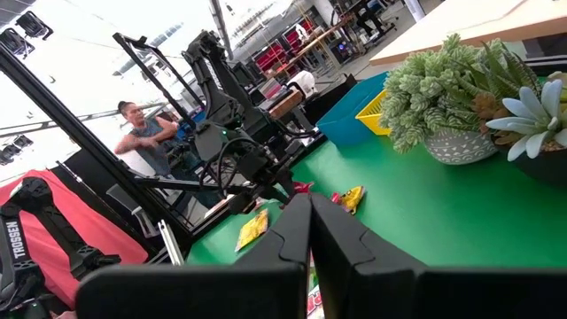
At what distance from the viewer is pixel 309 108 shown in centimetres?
252.5

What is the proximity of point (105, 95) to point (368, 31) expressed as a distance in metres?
3.724

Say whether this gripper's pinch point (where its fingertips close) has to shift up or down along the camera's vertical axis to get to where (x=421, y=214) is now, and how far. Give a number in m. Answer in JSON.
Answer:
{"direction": "down", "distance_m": 0.043}

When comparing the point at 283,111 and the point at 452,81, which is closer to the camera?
the point at 452,81

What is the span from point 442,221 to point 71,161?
3.805 metres

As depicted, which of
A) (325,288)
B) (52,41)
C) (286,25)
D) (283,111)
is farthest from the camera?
(286,25)

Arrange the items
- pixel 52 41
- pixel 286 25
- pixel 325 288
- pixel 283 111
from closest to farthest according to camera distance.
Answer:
pixel 325 288, pixel 283 111, pixel 52 41, pixel 286 25

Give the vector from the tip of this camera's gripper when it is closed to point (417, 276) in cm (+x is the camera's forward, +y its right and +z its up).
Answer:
(-7.3, 0.6, 0.4)

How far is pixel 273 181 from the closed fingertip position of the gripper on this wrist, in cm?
43.5

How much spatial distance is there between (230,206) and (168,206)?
30.4 centimetres

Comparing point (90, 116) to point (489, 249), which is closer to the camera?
point (489, 249)

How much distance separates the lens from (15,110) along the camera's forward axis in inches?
128.62

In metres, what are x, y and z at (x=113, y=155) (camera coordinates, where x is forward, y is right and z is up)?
(0.709, -0.422, 0.016)

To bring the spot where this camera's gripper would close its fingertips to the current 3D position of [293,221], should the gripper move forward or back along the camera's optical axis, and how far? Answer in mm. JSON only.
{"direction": "back", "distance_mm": 31}

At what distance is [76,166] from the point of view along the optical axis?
3.171 meters

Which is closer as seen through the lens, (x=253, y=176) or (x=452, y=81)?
(x=452, y=81)

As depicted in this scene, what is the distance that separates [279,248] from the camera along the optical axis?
2.53 inches

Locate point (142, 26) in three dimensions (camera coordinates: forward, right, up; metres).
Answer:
(3.733, -1.857, 1.771)

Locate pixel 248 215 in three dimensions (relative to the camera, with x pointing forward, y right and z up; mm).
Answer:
(683, -85, -127)

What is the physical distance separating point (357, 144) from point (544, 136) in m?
0.399

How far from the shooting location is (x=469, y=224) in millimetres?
279

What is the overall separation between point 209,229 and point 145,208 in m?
0.171

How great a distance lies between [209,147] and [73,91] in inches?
154.09

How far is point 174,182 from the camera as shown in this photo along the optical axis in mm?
736

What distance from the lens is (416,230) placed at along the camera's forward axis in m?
0.315

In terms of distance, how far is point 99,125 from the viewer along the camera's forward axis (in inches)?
138.86

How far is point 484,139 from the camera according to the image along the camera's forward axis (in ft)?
1.003
